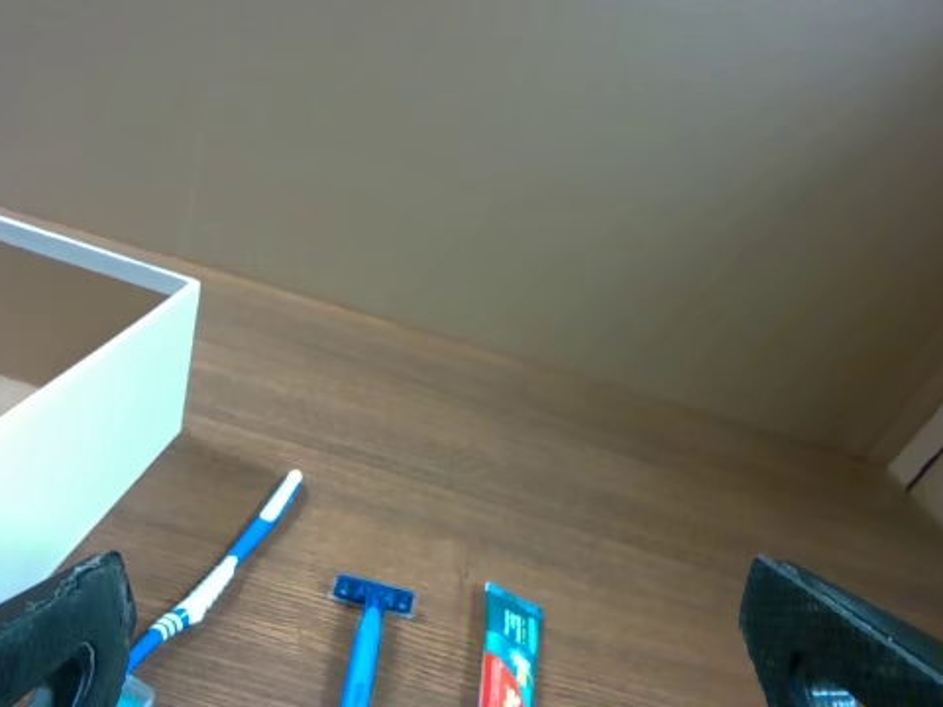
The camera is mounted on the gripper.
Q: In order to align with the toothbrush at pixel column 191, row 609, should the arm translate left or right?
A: Left
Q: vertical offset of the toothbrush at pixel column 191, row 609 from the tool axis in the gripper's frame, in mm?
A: 144 millimetres down
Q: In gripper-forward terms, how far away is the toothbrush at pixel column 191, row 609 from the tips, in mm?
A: 131 millimetres
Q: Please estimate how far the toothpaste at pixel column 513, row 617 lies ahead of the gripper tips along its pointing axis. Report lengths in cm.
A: 16.9 centimetres
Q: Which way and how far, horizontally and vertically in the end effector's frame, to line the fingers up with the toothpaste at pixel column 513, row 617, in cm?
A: 3.0 centimetres right; 18.9 centimetres down
